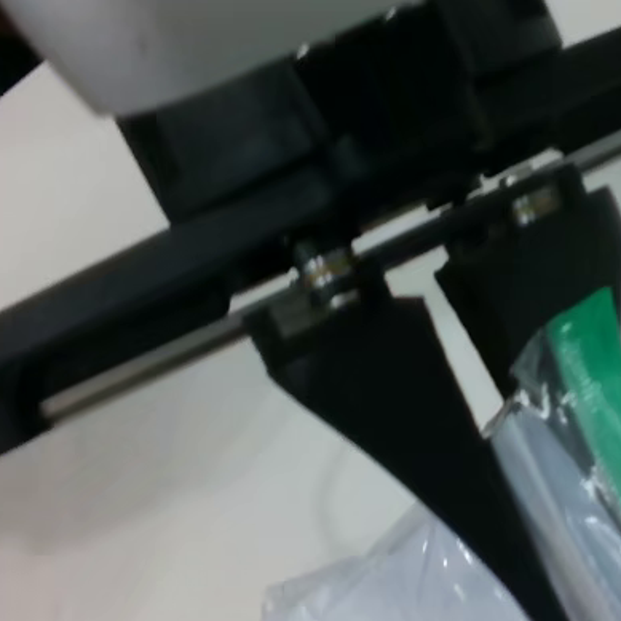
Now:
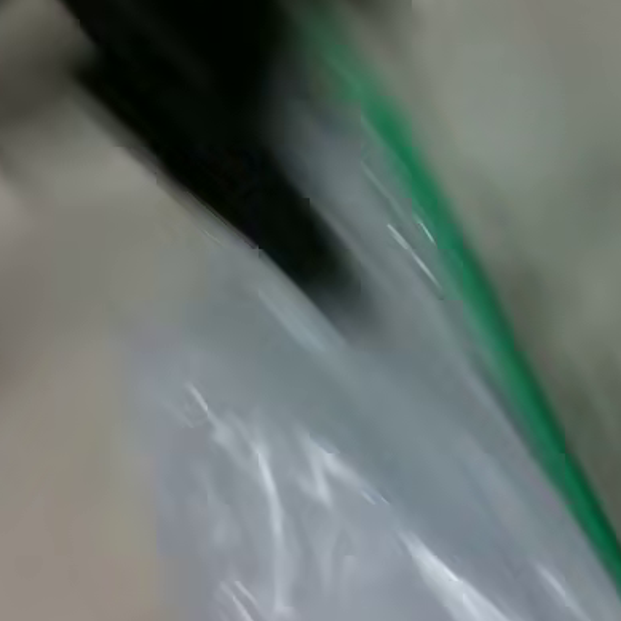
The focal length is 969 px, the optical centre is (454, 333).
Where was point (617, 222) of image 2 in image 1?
out of view
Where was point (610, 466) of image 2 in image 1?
out of view
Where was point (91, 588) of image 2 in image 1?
out of view
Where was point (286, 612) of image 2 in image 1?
out of view
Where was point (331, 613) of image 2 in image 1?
out of view
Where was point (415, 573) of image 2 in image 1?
out of view
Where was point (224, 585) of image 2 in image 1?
out of view
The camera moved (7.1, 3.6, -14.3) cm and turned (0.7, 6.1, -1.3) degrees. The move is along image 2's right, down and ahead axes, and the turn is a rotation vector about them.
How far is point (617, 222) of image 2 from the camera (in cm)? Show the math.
Match in image 1: out of view, so can't triangulate
Depth ≈ 40.5 cm
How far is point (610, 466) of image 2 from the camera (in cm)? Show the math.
Match in image 1: out of view, so can't triangulate
Depth ≈ 36.0 cm
